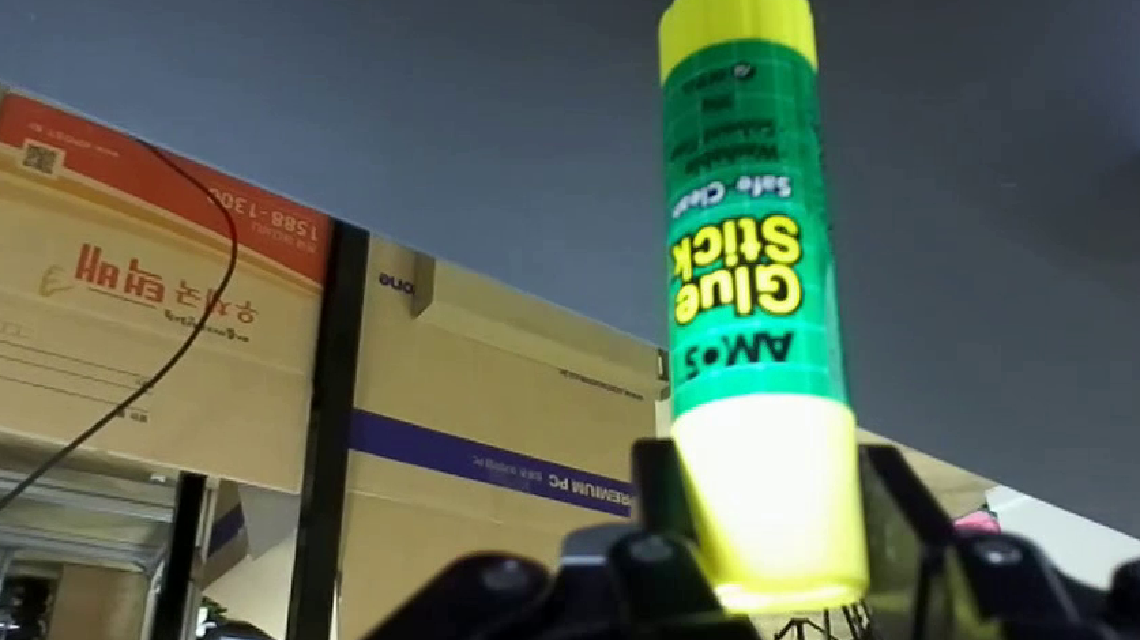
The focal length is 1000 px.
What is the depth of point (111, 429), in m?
1.11
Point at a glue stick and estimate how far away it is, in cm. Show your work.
Location: (748, 217)
Edge pixels: (669, 303), (836, 286)
Apparent size = sqrt((836 - 669)**2 + (303 - 286)**2) = 168 px
Actual size ~ 2.8 cm
Distance = focal length * actual size / apparent size = 1000 * 2.8 / 168 = 16.7 cm
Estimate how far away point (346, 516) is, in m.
1.25
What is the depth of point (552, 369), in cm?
156.3
